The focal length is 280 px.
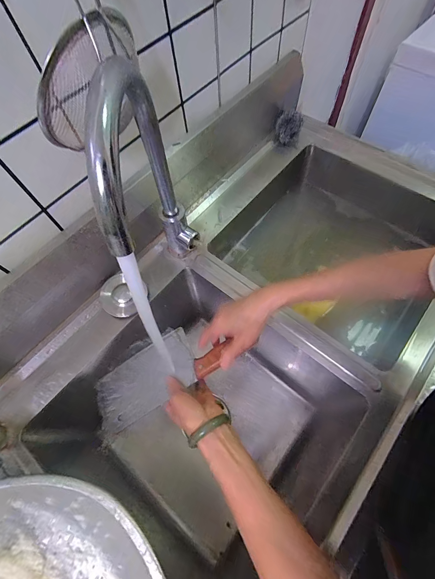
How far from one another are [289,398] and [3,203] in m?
0.691

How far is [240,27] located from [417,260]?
0.501m

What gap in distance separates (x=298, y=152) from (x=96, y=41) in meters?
0.578

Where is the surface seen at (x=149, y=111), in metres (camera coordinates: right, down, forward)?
(-0.072, -0.191, 0.299)

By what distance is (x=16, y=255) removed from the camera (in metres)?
0.417

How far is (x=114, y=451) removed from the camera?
624mm

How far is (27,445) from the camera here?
45.2 centimetres

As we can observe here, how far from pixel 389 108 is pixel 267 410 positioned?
123.2 cm

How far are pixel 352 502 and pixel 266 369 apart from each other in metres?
0.335

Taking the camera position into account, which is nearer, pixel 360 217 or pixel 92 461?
pixel 92 461

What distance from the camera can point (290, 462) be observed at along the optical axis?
1.996 feet

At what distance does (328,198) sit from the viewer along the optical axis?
31.52 inches

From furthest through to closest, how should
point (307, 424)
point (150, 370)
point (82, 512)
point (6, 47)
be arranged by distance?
point (307, 424), point (150, 370), point (82, 512), point (6, 47)

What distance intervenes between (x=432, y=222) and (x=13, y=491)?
3.047ft

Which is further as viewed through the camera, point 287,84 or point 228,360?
point 287,84

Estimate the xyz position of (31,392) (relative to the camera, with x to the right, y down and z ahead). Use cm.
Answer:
(-32.2, 17.9, 48.4)

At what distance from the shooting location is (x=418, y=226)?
678 millimetres

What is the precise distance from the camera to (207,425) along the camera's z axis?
1.254 ft

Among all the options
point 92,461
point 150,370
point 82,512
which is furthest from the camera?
point 92,461

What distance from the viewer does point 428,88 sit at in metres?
1.027

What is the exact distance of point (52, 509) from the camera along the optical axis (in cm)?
38.9

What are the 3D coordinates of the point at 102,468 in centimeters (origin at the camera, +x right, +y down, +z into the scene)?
(-23.5, 36.5, 56.9)

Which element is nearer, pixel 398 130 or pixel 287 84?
pixel 287 84
